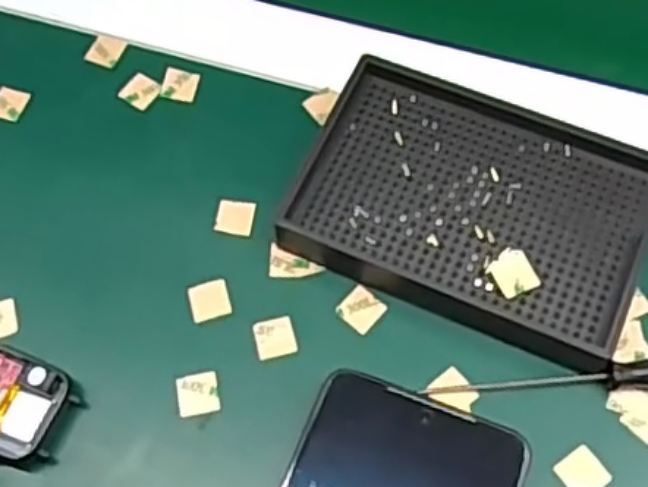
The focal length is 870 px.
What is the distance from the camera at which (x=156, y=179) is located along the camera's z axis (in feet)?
1.25

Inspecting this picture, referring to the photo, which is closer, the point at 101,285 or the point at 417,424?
the point at 417,424

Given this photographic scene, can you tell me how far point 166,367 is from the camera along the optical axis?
13.35 inches

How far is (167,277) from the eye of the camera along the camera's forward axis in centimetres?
35.7

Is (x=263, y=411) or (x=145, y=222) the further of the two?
(x=145, y=222)

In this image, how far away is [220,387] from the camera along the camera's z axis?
1.102ft

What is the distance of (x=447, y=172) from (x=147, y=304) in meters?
0.13

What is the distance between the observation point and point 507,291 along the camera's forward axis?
33.2cm

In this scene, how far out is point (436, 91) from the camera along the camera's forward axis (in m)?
0.37

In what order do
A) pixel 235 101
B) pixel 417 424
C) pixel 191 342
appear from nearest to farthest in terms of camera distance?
1. pixel 417 424
2. pixel 191 342
3. pixel 235 101

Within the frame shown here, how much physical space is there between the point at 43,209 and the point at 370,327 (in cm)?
15.1

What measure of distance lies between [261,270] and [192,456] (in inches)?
3.09

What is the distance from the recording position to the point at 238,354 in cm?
34.1

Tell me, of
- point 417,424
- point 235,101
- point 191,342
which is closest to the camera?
point 417,424

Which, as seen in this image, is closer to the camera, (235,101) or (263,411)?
(263,411)

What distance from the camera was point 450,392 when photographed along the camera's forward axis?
0.33m

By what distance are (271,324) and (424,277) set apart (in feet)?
0.21

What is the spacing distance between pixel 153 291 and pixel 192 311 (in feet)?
0.07

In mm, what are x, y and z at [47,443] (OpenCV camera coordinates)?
(-103, 75, 324)

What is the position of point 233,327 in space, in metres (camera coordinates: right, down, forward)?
(-0.036, 0.034, 0.347)

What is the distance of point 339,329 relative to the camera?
34.3cm

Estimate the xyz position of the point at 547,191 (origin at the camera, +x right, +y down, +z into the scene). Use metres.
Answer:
(0.091, -0.021, 0.350)

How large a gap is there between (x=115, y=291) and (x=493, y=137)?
0.17 metres
